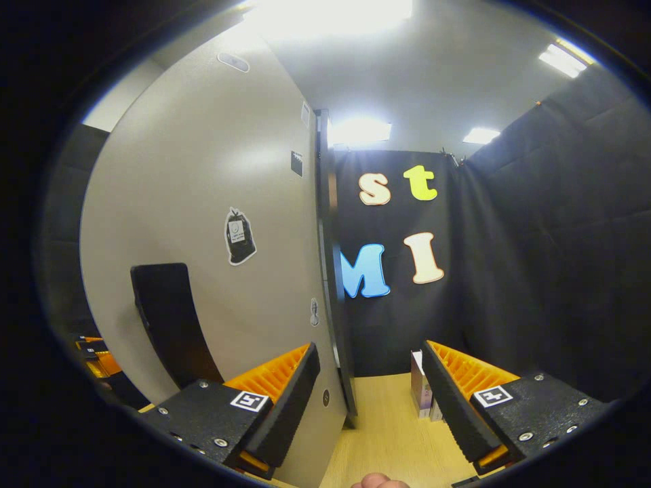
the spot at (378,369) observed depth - 886 mm
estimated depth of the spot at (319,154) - 408 mm
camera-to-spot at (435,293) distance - 952 mm
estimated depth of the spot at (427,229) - 1065 mm
